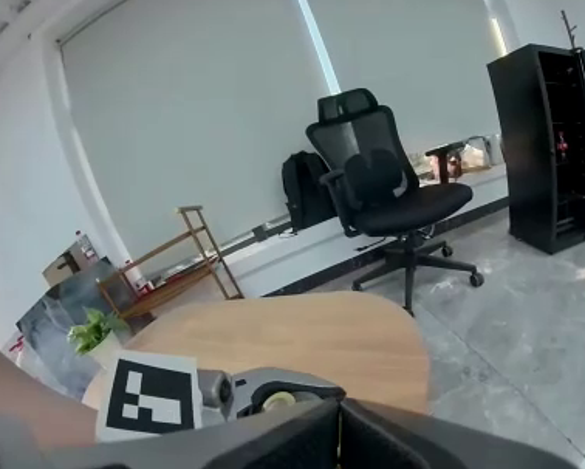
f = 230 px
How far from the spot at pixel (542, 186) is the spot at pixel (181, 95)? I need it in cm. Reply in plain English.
A string stretched from the spot at pixel (181, 95) to the spot at pixel (542, 186) would measure 227 centimeters.
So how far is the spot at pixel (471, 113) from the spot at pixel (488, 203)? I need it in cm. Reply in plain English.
Straight-line distance, the spot at pixel (471, 113) to the spot at pixel (488, 203): 83 centimeters.
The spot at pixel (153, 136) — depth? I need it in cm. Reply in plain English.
The range from the camera to the spot at pixel (153, 136) is 159 centimeters.
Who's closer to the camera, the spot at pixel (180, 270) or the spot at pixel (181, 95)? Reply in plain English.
Of the spot at pixel (180, 270) and the spot at pixel (181, 95), nearest the camera position is the spot at pixel (181, 95).
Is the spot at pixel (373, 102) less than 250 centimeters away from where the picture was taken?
Yes.
